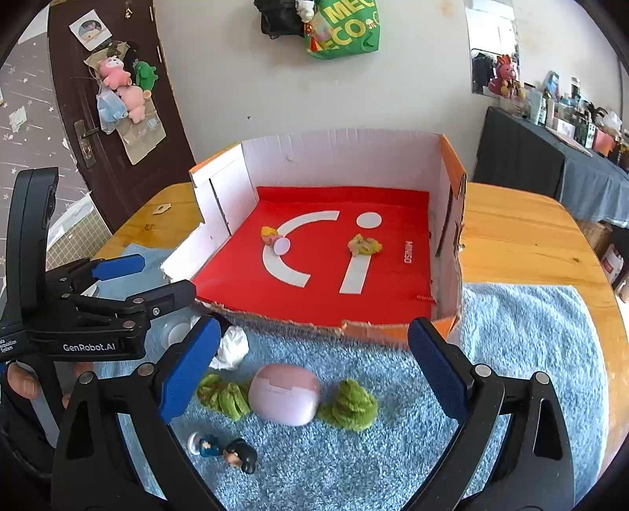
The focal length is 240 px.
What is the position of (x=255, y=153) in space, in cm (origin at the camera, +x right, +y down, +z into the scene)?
(-8.5, -14.8, 33.5)

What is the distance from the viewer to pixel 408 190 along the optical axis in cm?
29.2

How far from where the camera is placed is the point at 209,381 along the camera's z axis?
157 millimetres

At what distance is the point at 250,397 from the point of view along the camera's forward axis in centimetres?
14.8

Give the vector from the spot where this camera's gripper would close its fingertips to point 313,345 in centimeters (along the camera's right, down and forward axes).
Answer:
(0.0, 3.9, 5.7)

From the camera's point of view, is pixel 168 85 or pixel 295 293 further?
pixel 168 85

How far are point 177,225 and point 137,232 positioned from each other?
13.3 centimetres

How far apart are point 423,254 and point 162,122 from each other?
1.751 meters

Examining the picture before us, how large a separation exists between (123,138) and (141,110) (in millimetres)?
195

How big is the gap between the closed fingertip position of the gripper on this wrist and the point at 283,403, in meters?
0.069

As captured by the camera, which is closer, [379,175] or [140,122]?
[379,175]

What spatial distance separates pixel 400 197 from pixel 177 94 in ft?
5.880

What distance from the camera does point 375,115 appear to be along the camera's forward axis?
1.117 meters

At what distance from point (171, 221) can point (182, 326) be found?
0.294 meters

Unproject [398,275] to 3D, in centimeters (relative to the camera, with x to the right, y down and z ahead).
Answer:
(8.4, 2.3, 22.7)

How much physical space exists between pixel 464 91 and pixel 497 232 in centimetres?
112.5

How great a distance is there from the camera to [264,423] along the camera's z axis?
14.7cm

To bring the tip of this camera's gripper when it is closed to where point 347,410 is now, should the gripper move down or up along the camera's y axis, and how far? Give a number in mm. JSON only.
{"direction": "down", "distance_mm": 63}

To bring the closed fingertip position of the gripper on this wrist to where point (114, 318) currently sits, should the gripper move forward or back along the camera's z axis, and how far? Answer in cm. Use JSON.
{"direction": "back", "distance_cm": 3.7}

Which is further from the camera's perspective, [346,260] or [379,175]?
[379,175]

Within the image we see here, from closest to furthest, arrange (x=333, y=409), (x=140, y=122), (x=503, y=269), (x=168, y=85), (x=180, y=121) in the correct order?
(x=333, y=409), (x=503, y=269), (x=140, y=122), (x=168, y=85), (x=180, y=121)

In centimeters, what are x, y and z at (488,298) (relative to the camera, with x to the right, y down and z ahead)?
(16.7, 4.4, 18.3)

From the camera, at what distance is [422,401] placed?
0.450 feet

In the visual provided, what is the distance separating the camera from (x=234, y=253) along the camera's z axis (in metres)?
0.299

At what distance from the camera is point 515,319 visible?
0.163 m

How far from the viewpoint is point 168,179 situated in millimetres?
1423

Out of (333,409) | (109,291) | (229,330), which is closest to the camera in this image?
(333,409)
